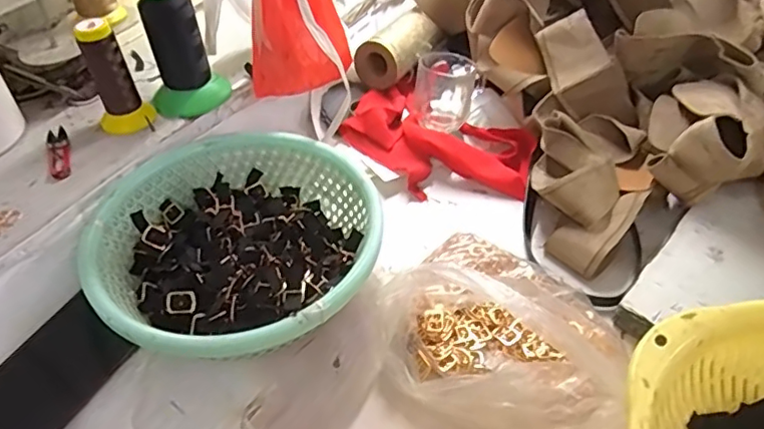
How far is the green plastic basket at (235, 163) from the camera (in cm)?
55.2
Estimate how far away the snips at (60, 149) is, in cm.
61.1
